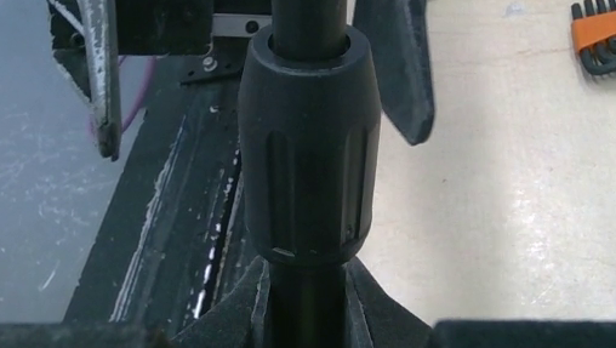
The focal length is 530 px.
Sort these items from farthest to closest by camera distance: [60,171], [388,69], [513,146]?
[60,171] → [513,146] → [388,69]

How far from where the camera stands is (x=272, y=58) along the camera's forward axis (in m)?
0.081

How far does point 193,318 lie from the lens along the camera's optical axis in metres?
0.352

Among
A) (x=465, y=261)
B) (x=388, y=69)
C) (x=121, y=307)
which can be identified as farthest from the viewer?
(x=121, y=307)

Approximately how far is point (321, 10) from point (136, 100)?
18.30 inches

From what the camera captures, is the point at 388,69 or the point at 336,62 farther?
the point at 388,69

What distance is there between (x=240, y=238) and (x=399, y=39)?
237 millimetres

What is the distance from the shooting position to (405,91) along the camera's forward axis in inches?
6.84

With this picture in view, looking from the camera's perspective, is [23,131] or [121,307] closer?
[121,307]

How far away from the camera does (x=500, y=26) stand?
0.393m

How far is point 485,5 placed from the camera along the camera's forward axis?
0.412 meters

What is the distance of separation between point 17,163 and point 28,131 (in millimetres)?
42

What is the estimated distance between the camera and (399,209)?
0.341 meters

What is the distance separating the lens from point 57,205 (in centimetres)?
46.2

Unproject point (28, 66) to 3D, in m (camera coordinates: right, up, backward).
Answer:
(-0.340, 0.132, -0.634)

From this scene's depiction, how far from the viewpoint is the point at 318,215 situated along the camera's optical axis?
9.1 cm

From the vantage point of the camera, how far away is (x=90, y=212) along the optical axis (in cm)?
44.2

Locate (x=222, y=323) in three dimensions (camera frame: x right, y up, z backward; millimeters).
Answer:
(-14, -25, -91)

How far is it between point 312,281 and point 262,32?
0.047m

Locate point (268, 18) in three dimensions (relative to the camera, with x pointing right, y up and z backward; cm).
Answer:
(-1.7, 6.8, -22.7)

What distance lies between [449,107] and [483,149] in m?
0.046

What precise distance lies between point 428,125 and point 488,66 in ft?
0.778

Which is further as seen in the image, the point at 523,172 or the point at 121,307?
the point at 121,307
